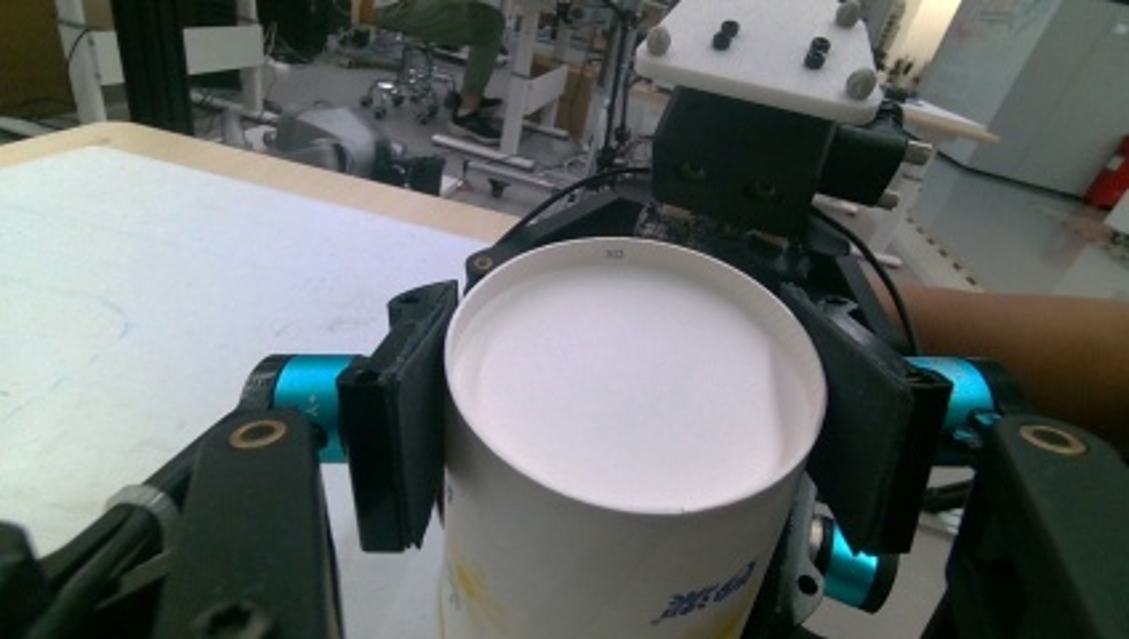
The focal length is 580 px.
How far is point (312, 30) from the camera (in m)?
3.469
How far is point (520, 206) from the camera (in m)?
2.254
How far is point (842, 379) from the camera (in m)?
0.082
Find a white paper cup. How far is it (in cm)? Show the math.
Location: (637, 374)
Edge pixels: (448, 439), (813, 439)
Span in the image = 813 - 448 = 365 px
Physical span ≈ 4.8 cm
Depth = focal length × physical span / span in the image = 580 × 4.8 / 365 = 7.6 cm
